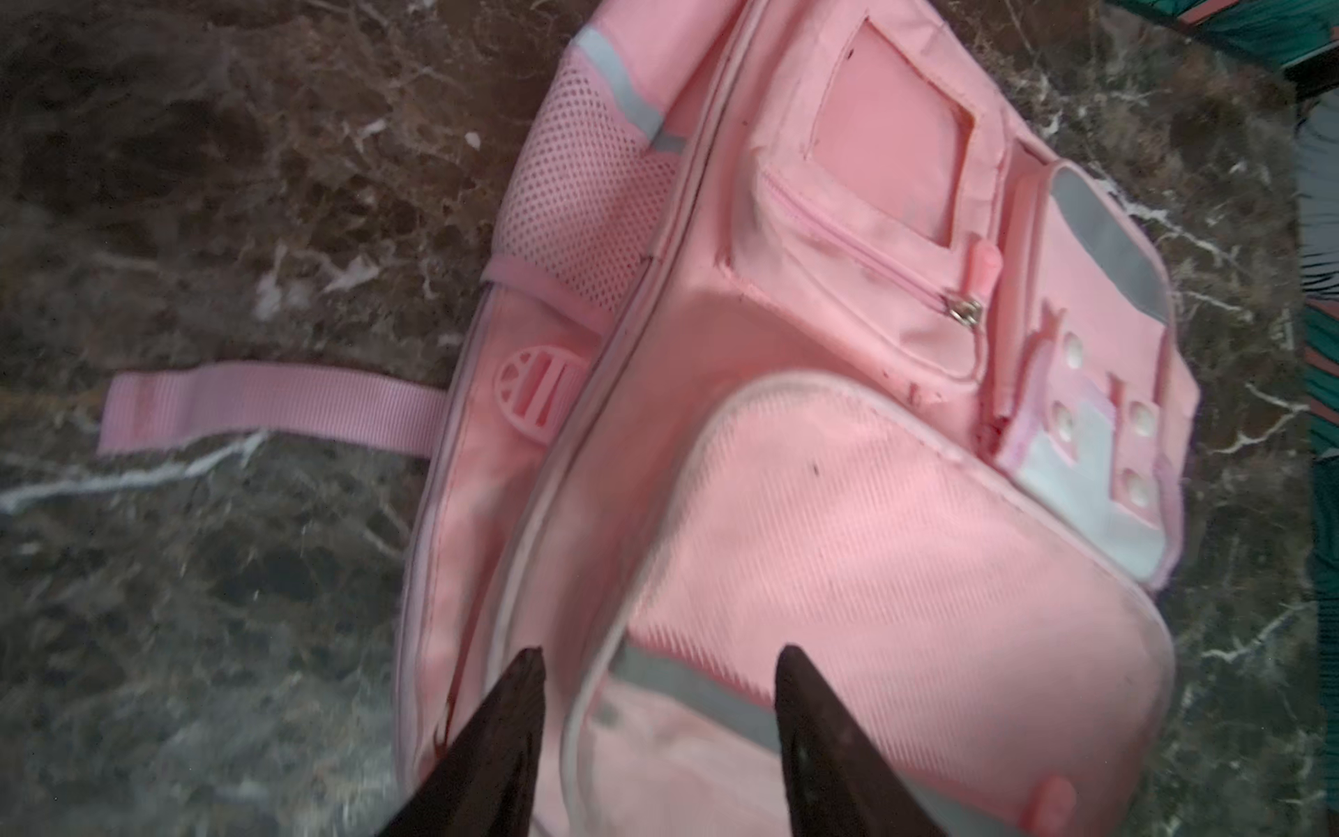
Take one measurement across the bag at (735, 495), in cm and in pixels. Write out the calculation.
Actual size: about 34.9 cm
Edges: (406, 788), (1091, 180)
Size in the image = sqrt((1091 - 406)^2 + (788 - 180)^2) = 916 px
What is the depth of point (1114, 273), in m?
0.219
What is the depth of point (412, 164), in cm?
19.1
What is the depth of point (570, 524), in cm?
13.8
